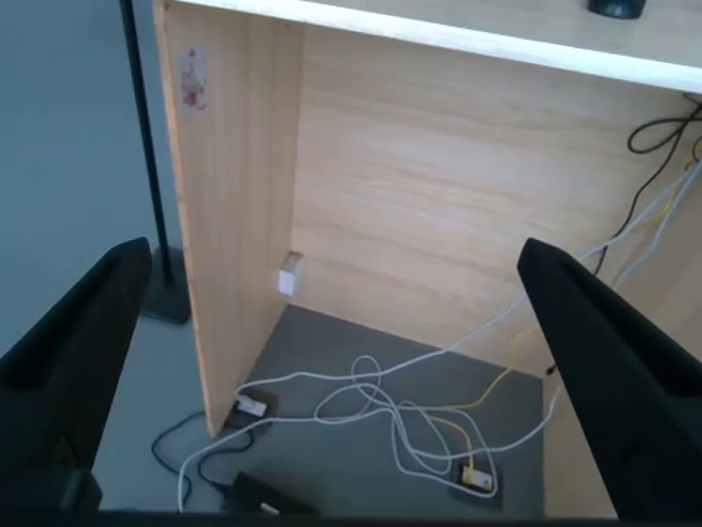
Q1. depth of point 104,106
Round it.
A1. 199 centimetres

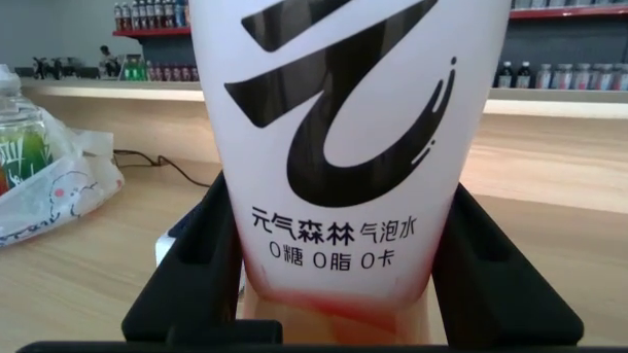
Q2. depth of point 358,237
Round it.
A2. 8 centimetres

